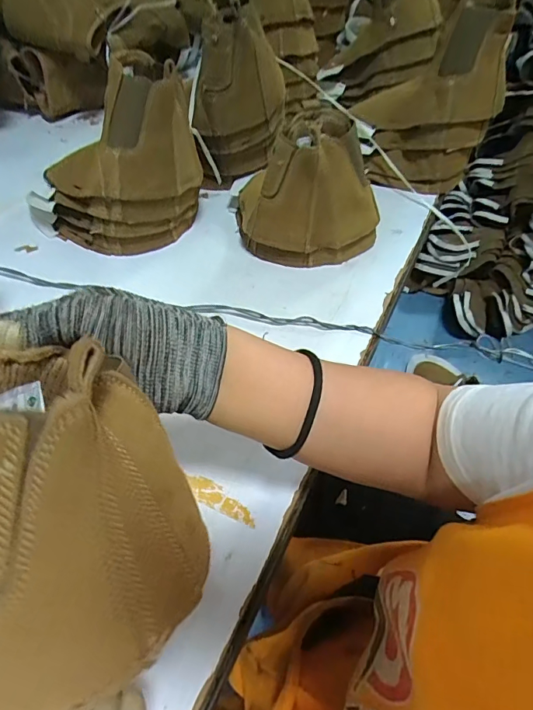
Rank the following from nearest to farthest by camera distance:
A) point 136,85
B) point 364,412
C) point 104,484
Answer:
point 104,484 → point 364,412 → point 136,85

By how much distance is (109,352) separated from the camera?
9.29 inches

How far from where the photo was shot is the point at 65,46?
81.8cm

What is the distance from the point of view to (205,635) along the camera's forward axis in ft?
1.016

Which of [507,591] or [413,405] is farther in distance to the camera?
[413,405]

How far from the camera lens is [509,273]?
1669mm

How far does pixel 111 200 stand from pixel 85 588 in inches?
18.56

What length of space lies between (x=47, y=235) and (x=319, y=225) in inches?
15.01

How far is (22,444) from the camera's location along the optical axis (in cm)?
16.6

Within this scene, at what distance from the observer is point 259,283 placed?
0.571 m

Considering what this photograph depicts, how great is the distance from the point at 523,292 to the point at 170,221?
1482mm

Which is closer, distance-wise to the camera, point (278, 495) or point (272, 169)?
point (278, 495)

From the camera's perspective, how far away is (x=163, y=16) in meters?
0.930

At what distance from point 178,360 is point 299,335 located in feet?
0.895

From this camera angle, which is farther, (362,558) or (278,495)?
(362,558)

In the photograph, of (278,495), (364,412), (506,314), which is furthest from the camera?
(506,314)

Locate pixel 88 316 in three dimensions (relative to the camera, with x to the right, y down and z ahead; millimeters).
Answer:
(-91, -20, 232)

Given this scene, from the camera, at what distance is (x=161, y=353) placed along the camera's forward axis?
0.250 metres

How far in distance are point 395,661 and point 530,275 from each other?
1644 millimetres

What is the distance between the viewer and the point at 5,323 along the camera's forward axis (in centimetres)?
22.4

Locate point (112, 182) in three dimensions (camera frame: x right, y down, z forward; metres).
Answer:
(-0.181, -0.202, 0.532)

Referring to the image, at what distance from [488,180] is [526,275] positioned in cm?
37.6

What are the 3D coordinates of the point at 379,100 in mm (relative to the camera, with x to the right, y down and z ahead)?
(176, -397, 706)
